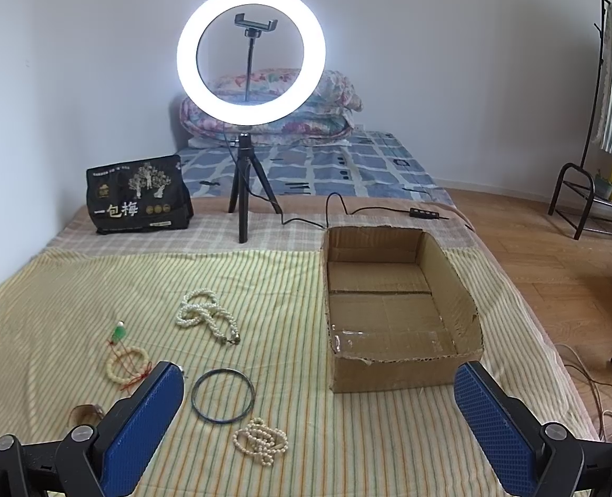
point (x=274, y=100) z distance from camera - 518 mm
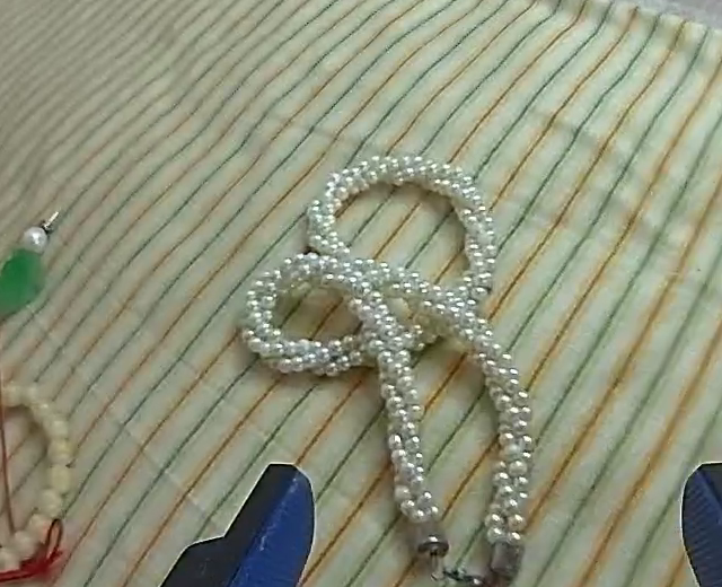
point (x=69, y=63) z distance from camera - 263 mm
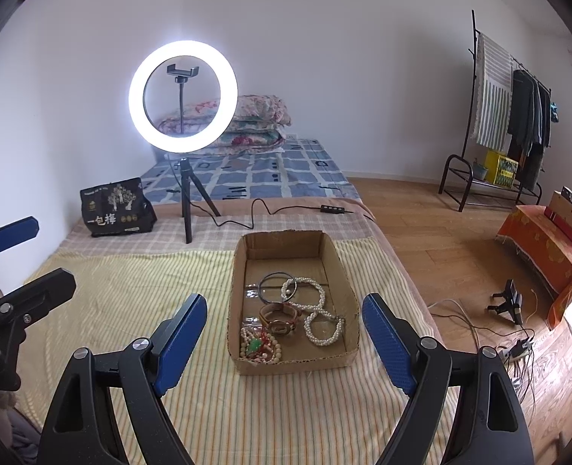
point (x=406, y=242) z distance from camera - 1102 mm
